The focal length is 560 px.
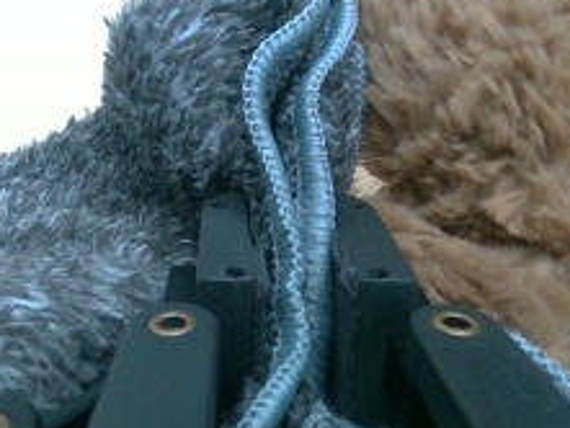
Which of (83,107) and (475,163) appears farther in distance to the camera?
(83,107)

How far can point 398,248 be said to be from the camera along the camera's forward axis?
9.2 centimetres

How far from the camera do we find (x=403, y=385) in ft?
0.263

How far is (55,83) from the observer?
26.2 centimetres

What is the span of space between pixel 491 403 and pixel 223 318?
0.039 meters

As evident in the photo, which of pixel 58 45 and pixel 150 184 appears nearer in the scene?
pixel 150 184

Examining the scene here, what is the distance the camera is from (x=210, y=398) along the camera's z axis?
0.062 m

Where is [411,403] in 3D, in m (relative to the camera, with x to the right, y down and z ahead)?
(0.018, 0.026, 0.078)

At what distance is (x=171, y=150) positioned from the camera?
11.8cm

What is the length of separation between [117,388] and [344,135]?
0.247 feet

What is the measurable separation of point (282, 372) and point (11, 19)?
0.278 metres

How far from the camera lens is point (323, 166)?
0.103 metres

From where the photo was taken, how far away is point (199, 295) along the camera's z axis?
0.270 feet

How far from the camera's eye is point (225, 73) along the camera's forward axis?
0.113 m

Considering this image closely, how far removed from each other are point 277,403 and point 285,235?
28mm

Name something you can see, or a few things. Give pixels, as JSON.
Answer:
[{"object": "grey fleece cloth", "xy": [88, 251]}]

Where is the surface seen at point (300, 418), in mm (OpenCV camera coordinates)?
(2, 32, 85)

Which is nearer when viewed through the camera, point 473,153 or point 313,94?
point 313,94
